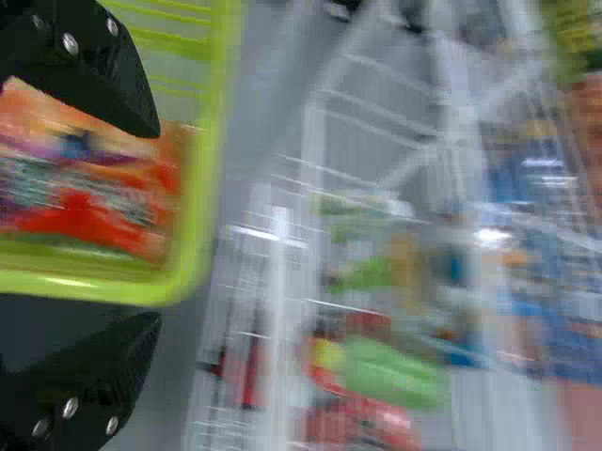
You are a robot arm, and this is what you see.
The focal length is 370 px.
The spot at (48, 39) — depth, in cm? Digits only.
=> 8.7
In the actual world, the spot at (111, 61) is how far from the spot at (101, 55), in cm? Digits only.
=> 0.5
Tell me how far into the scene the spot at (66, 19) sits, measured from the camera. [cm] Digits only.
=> 9.2
